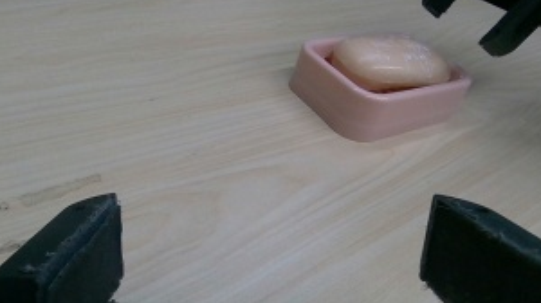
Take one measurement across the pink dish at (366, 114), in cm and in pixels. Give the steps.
True size ≈ 12.7 cm
Edges: (293, 76), (450, 113)
Apparent size = √((450 − 293)² + (113 − 76)²) = 161 px
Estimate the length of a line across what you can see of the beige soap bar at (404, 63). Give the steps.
True size ≈ 8.4 cm
Edges: (332, 63), (444, 63)
Apparent size = 444 − 332 = 112 px
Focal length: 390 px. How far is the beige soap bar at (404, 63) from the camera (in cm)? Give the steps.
Depth = focal length × true size ÷ apparent size = 390 × 8.4 ÷ 112 = 29.2 cm
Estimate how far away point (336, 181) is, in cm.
23.9
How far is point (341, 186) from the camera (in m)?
0.236
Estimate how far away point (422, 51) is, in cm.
28.7
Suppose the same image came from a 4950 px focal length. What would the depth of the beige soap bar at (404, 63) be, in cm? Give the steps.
Depth = focal length × true size ÷ apparent size = 4950 × 8.4 ÷ 112 = 371.2 cm
